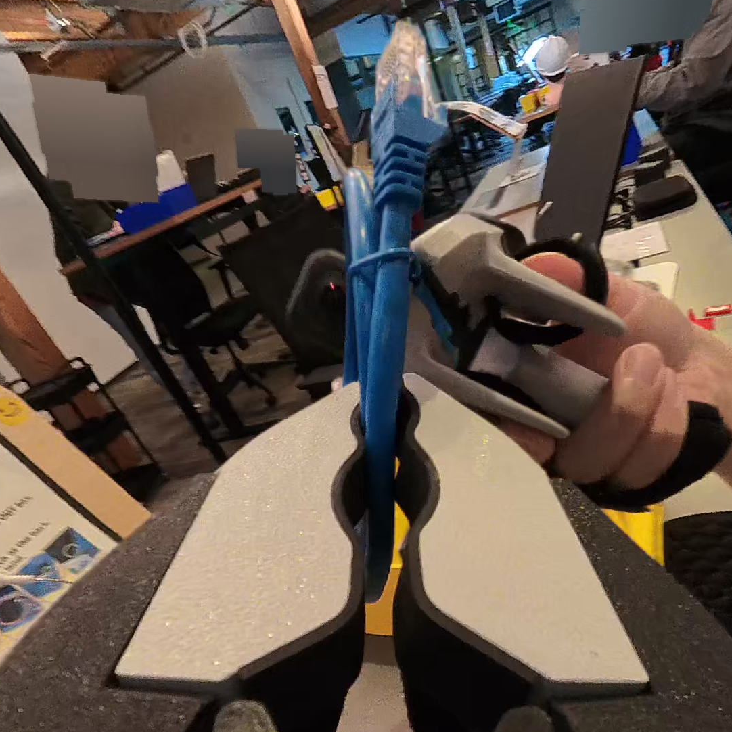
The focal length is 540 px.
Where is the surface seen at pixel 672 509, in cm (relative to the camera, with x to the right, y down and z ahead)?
(27.2, 12.8, 45.9)

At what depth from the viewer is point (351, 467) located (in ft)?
0.315

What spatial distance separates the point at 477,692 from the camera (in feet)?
0.208

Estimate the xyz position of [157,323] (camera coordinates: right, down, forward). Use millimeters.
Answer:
(-1120, -206, 3067)

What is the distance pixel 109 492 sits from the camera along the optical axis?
46.9 centimetres

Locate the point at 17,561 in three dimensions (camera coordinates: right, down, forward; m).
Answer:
(-0.251, 0.144, 0.394)

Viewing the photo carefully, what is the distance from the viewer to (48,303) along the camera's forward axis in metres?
5.117

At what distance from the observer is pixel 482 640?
64 mm

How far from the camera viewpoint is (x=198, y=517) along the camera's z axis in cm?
8.5

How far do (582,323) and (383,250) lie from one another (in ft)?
0.304

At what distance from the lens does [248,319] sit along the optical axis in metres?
3.138

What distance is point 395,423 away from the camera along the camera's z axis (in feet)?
0.352

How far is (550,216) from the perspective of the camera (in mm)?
1012
